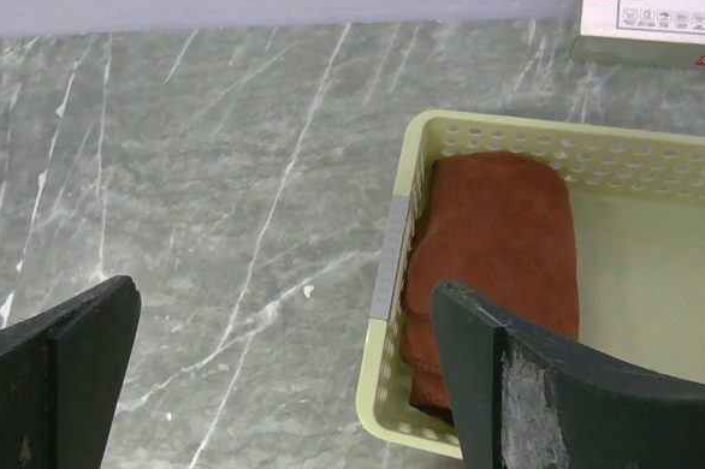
The off-center distance of the rust-brown towel at [495, 231] from the gripper centerline is 12.7 cm to the right.
The estimated depth of the rust-brown towel at [495, 231] from the camera is 33.1 cm.
To bring the tool in line with the pale green basket at [686, 201], nudge it right.
